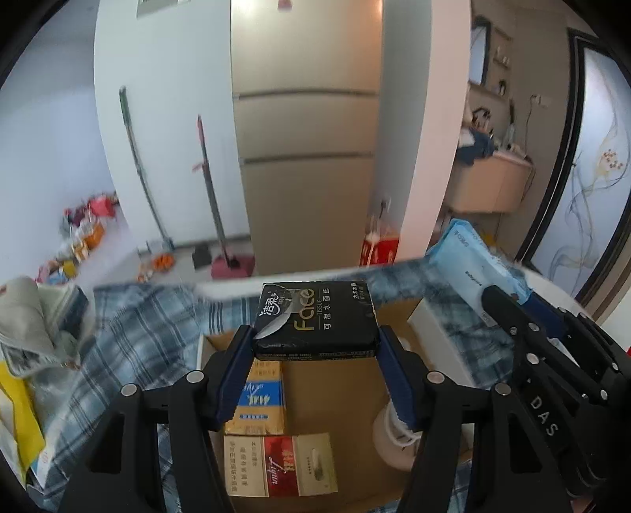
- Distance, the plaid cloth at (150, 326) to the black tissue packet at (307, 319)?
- It's about 9.3 in.
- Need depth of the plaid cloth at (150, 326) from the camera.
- 9.4 in, roughly.
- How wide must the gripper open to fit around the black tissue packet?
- Approximately 2.4 in.
